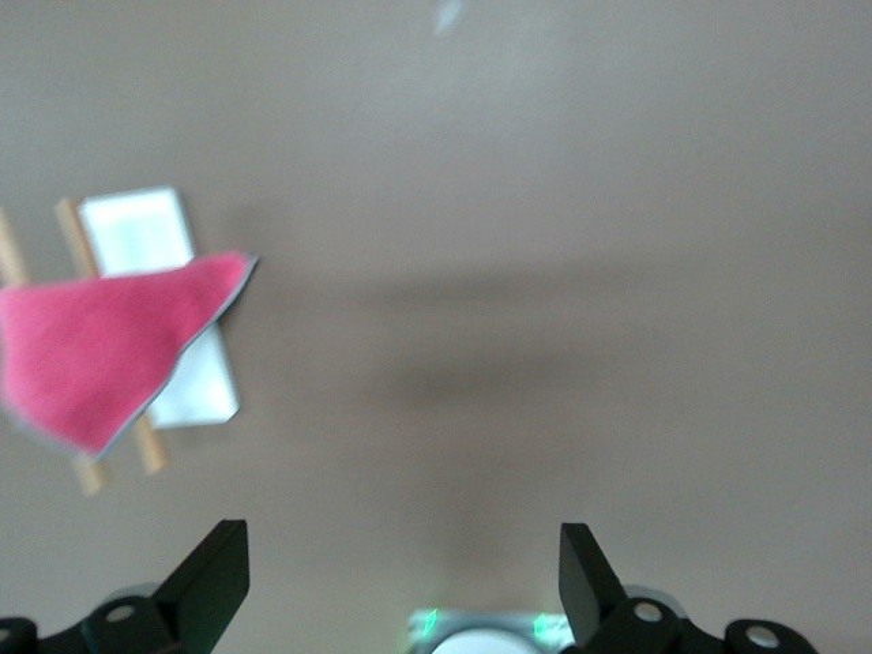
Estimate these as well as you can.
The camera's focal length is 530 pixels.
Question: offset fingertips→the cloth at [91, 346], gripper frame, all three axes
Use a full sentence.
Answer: Relative to the gripper's fingertips, the cloth is positioned 26.8 centimeters left, 2.9 centimeters up and 25.7 centimeters forward.

